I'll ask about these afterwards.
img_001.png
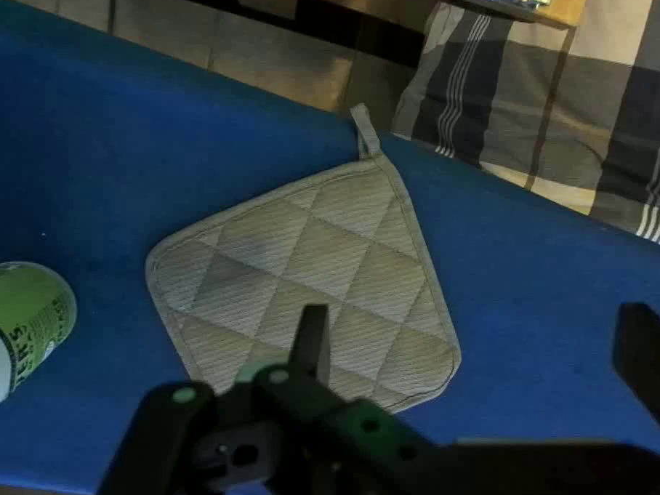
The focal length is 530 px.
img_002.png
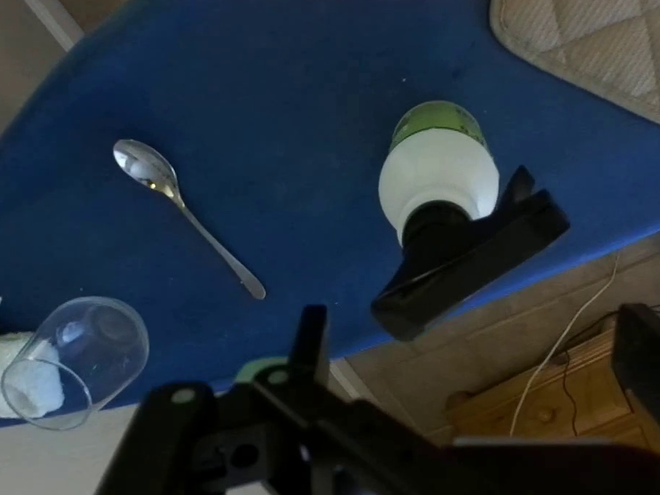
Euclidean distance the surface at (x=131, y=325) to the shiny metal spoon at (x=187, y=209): 13.4 cm
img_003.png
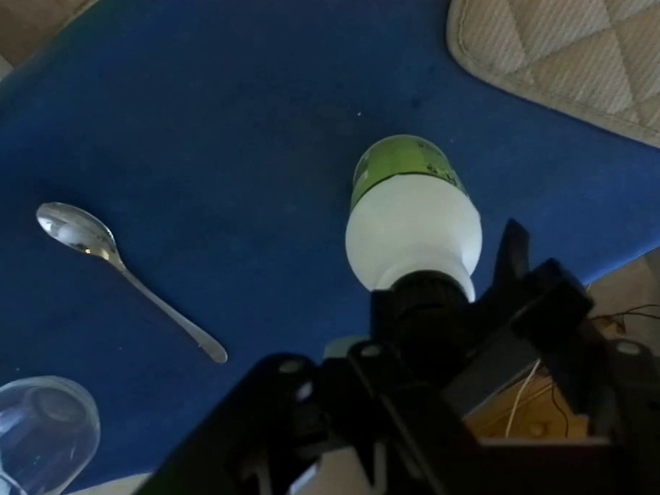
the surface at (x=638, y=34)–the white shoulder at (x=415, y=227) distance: 21.8 cm
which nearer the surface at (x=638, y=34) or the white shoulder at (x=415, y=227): The white shoulder at (x=415, y=227)
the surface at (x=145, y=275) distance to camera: 41.5 cm
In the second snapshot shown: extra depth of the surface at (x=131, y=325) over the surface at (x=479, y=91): 12.8 cm
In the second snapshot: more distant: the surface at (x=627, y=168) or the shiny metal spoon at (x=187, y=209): The shiny metal spoon at (x=187, y=209)
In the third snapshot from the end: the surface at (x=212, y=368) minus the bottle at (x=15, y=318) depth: 9.9 cm
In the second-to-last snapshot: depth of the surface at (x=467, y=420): 152.5 cm
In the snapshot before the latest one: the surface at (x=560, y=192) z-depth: 40.6 cm
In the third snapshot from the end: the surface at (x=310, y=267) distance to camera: 41.3 cm
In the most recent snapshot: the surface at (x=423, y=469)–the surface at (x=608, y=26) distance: 32.6 cm
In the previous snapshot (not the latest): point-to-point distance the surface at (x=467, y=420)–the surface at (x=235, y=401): 154.6 cm
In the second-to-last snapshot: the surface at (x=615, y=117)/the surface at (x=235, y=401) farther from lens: The surface at (x=615, y=117)
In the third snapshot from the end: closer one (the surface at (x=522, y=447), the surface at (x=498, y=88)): The surface at (x=522, y=447)
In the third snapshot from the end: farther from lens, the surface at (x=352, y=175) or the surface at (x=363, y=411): The surface at (x=352, y=175)
